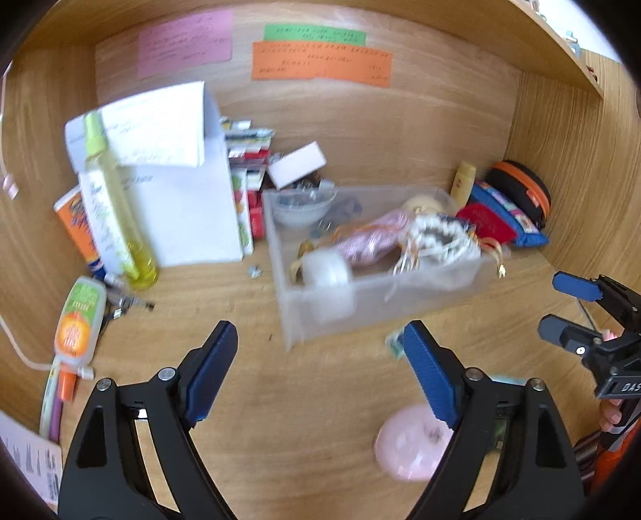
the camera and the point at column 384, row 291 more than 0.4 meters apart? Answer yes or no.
no
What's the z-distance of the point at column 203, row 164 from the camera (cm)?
21.4 centimeters
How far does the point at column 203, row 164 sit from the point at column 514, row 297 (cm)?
42.0 centimeters
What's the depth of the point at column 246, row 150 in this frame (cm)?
22.7 centimeters
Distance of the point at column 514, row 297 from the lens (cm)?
26.6 centimeters
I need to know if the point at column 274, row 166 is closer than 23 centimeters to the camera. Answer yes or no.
no
